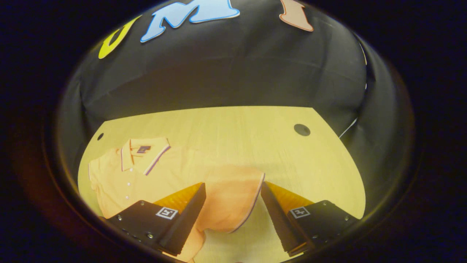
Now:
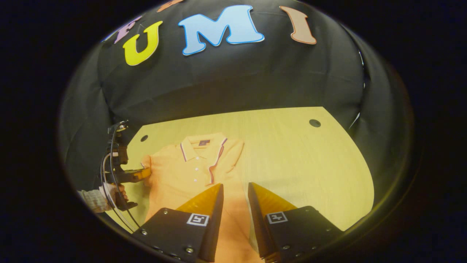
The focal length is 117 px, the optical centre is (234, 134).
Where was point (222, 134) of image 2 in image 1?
[165, 139]
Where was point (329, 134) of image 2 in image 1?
[319, 145]
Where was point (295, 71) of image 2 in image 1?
[279, 57]
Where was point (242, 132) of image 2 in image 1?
[191, 137]
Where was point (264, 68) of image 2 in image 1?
[235, 50]
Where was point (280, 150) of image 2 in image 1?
[238, 172]
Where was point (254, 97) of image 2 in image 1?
[218, 89]
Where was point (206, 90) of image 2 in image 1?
[159, 80]
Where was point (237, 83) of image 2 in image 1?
[197, 70]
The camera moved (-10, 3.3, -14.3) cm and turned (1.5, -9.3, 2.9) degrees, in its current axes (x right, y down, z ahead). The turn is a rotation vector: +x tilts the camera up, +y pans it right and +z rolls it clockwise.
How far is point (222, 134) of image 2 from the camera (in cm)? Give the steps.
In image 1: (165, 139)
Lens distortion: too large to triangulate
Estimated depth ≈ 47.1 cm
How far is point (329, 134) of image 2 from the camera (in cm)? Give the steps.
In image 1: (319, 145)
Lens distortion: too large to triangulate
Estimated depth ≈ 36.2 cm
